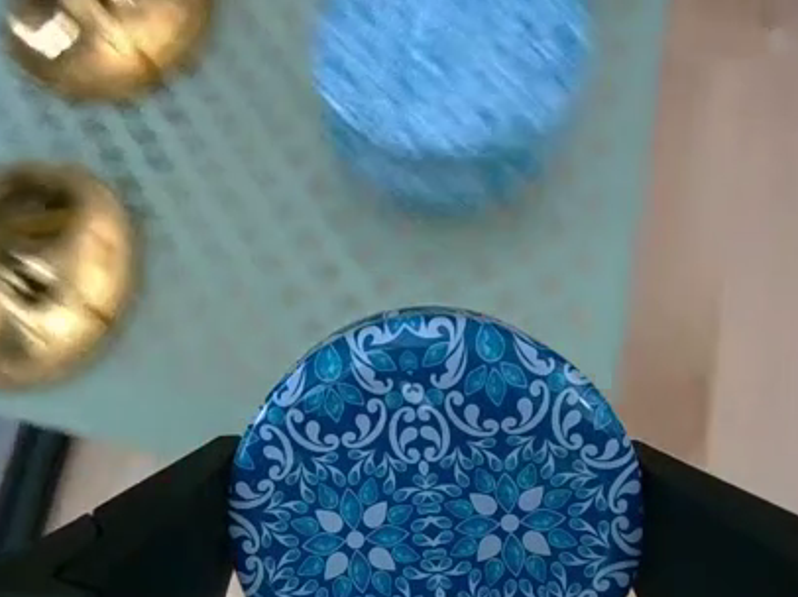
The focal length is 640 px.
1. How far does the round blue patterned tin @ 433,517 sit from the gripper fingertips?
18 millimeters
